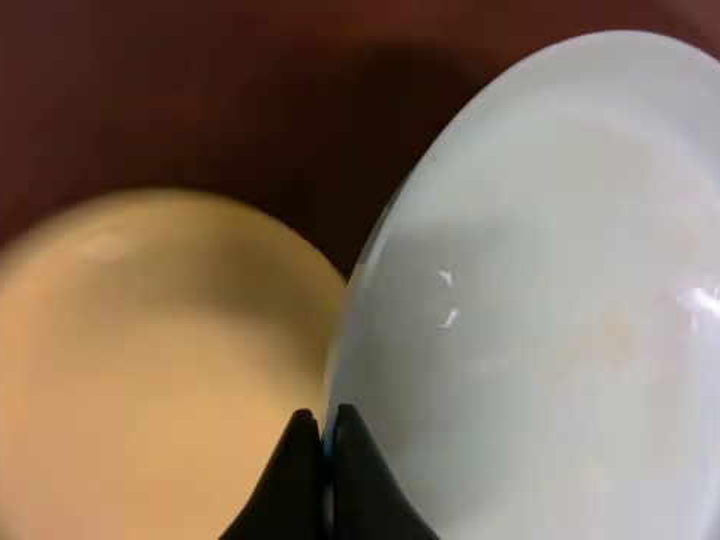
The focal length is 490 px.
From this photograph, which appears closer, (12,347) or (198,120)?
(12,347)

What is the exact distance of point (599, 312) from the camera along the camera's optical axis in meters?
0.136

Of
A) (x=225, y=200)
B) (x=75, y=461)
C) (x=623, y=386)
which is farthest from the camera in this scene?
(x=225, y=200)

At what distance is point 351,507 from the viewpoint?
0.061m

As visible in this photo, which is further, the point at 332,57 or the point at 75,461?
the point at 332,57

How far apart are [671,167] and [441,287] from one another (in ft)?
0.266

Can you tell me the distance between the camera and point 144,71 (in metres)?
0.252

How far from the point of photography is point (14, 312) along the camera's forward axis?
208mm

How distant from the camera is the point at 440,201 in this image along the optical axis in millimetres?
109

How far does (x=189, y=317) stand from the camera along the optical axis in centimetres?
22.1

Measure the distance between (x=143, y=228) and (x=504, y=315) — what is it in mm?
179

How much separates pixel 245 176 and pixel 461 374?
167 mm

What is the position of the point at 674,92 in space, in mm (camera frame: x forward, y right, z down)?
(136, 83, -47)

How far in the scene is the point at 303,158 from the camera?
25.0 centimetres

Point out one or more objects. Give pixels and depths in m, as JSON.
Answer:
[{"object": "yellow plate", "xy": [123, 360], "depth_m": 0.212}, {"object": "white plate", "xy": [572, 300], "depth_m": 0.131}]

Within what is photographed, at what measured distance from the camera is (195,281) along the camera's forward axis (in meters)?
0.226

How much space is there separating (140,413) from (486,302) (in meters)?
0.165

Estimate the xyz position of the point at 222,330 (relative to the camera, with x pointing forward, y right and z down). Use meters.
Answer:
(0.222, -0.064, 0.028)
